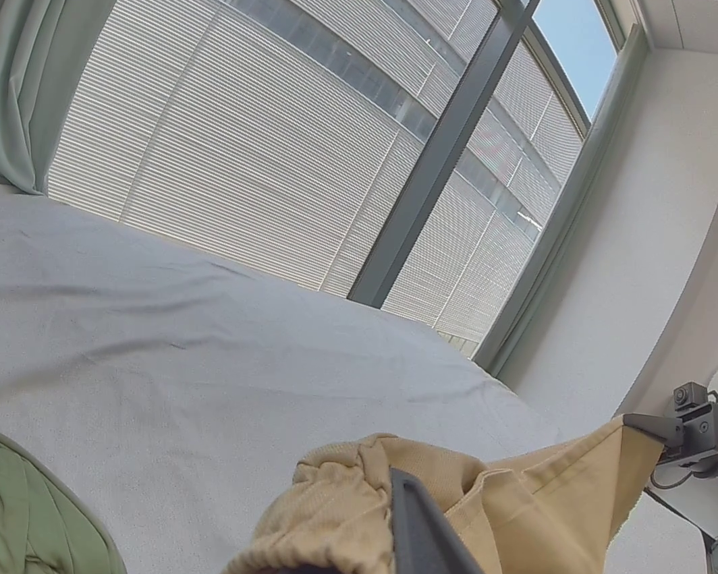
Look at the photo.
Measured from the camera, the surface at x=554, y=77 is 170 cm away.
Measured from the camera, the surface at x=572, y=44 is 169 cm away.
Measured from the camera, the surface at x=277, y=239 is 132 cm away.
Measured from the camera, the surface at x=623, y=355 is 163 cm away.
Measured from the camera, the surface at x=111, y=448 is 28 cm away.
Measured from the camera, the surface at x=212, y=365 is 51 cm away.
